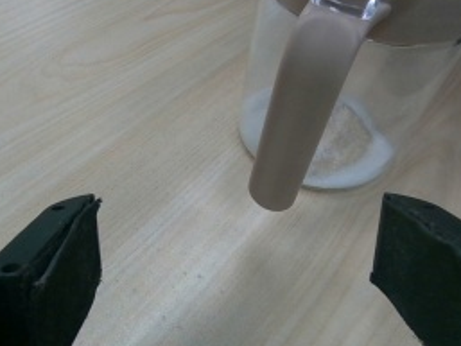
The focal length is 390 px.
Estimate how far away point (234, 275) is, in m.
0.151
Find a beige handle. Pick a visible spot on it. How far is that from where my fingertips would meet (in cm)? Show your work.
Where the fingertips would meet: at (241, 214), depth ≈ 11.4 cm
Beige handle: at (330, 31), depth ≈ 10.0 cm
Forward = object depth - fingertip depth = 10.0 - 11.4 = -1.4 cm
Right of the fingertips ≈ 2.2 cm
Down from the fingertips ≈ -4.8 cm
Total distance = √(forward² + right² + down²) = √((-1.4)² + 2.2² + (-4.8)²) = 5.5 cm
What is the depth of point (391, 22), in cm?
11.2
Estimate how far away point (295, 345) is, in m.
0.136
